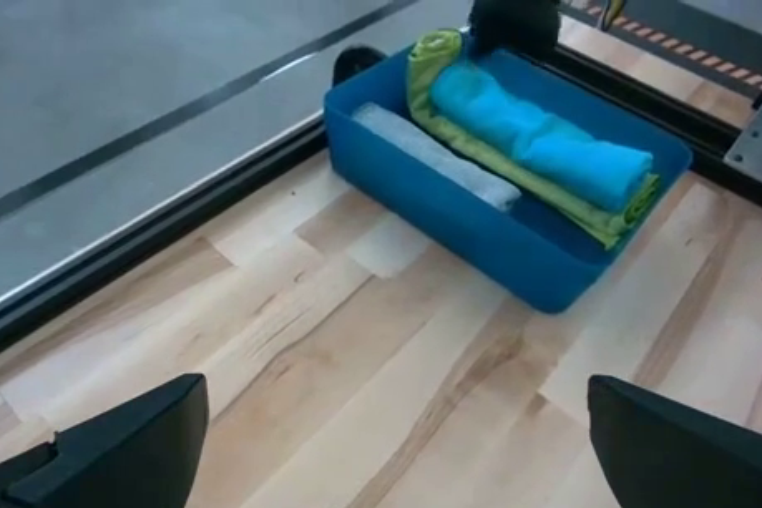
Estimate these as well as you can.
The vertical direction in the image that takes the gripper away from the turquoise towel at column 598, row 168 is down.
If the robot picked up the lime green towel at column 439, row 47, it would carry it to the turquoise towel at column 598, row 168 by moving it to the right in the frame.
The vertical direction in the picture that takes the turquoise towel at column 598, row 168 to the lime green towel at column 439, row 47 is up.
